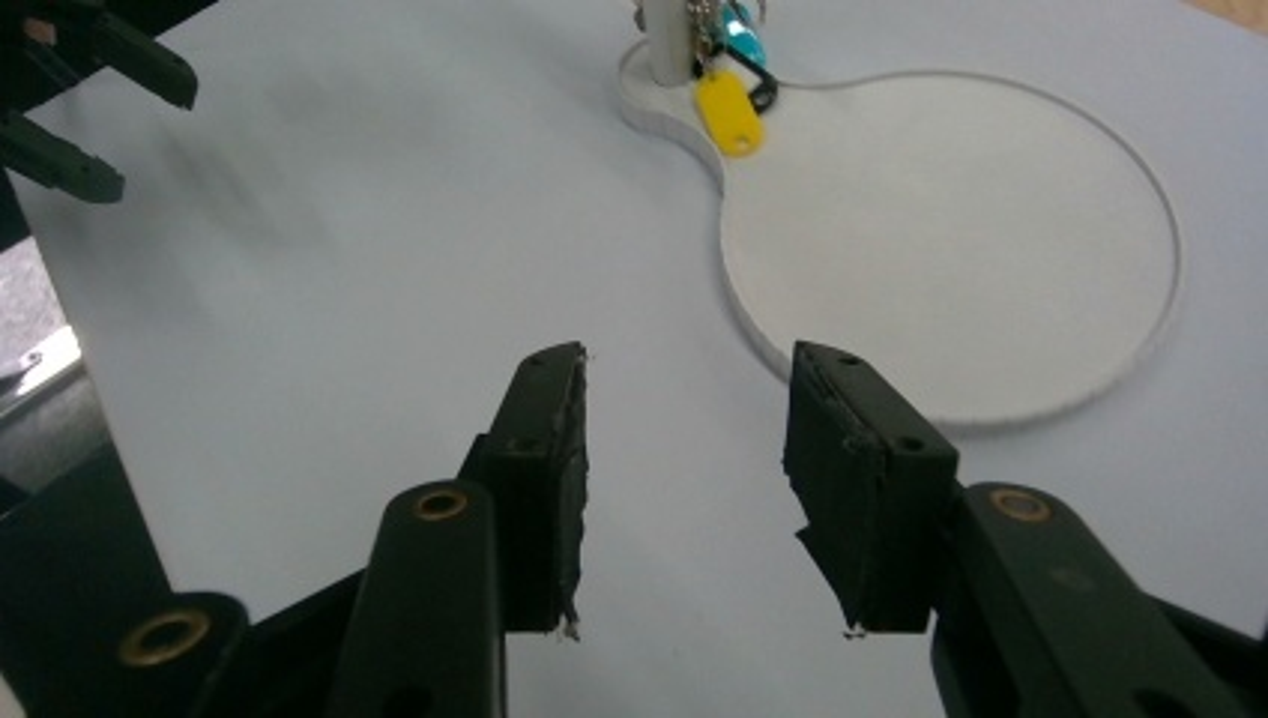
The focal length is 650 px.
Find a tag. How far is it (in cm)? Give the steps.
Pixel: (725, 112)
Edge pixels: (709, 75), (748, 152)
Apparent span = sqrt((748 - 709)^2 + (152 - 75)^2) = 86 px
Physical span ≈ 4.1 cm
Distance = focal length * physical span / apparent span = 650 * 4.1 / 86 = 31.0 cm
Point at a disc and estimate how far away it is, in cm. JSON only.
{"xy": [961, 243], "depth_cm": 25.6}
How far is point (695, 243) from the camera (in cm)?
28.6
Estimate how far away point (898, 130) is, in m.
0.29
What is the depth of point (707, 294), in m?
0.27
